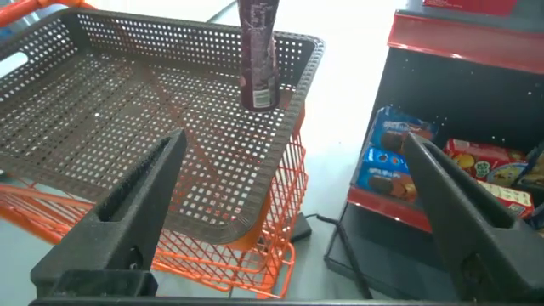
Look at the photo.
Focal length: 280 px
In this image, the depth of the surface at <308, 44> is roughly forty-four centimetres.
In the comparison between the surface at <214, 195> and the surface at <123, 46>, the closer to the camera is the surface at <214, 195>.
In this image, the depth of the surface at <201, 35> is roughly forty-nine centimetres.
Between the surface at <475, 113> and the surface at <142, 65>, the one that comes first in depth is the surface at <142, 65>.
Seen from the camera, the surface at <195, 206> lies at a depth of thirty-four centimetres.
